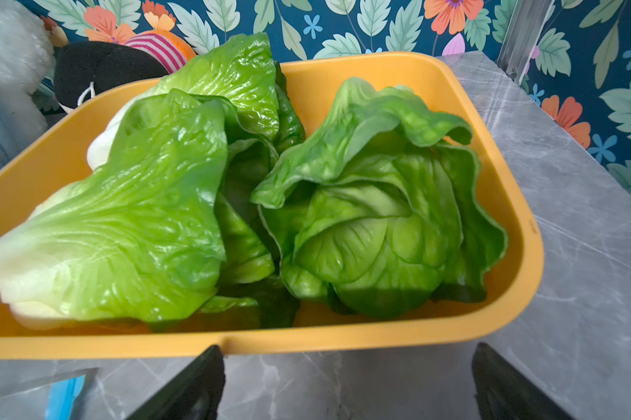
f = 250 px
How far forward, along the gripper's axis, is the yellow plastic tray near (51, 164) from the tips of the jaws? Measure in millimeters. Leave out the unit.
134
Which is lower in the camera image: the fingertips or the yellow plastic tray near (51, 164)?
the fingertips
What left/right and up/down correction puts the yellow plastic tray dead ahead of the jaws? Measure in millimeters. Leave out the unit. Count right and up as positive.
[-238, +33]
